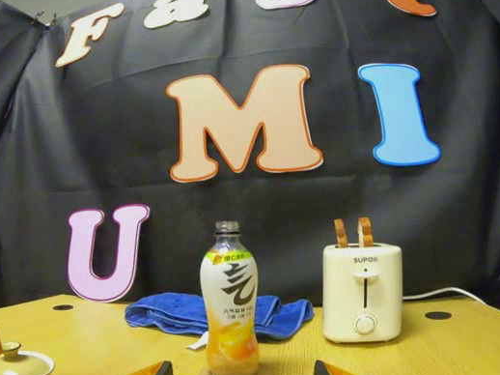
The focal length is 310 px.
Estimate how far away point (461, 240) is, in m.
0.552
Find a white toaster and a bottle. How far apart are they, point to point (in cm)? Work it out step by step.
White toaster: pixel (363, 287), depth ≈ 39.9 cm
Bottle: pixel (226, 271), depth ≈ 30.2 cm
Offset across the image ≈ 18.5 cm
Depth offset = 39.9 − 30.2 = 9.7 cm
Distance = √(offset across the image² + depth offset²) = √(18.5² + 9.7²) = 20.9 cm
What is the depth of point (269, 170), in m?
0.663
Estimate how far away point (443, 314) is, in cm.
48.6
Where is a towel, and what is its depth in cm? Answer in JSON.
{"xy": [175, 311], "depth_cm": 55.5}
